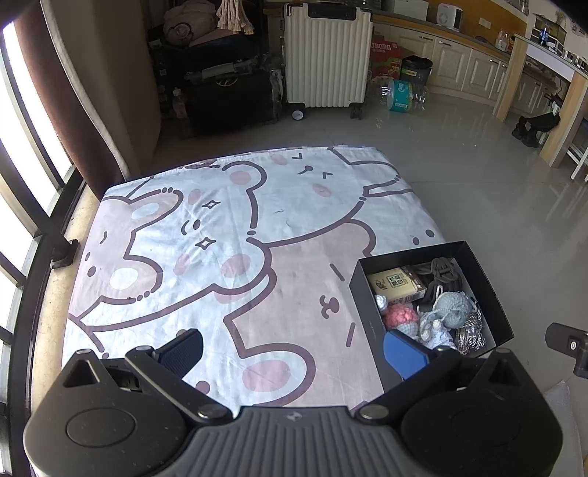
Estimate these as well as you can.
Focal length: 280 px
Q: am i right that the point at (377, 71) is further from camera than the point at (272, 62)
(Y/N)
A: Y
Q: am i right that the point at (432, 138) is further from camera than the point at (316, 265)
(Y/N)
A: Y
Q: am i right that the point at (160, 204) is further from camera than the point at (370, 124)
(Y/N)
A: N
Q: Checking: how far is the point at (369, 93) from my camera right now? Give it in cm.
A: Depth: 121.8 centimeters.
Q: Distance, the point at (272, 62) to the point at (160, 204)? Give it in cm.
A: Best guess: 88.8 centimeters.
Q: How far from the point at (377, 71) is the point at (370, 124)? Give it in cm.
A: Estimated: 45.3 centimeters.
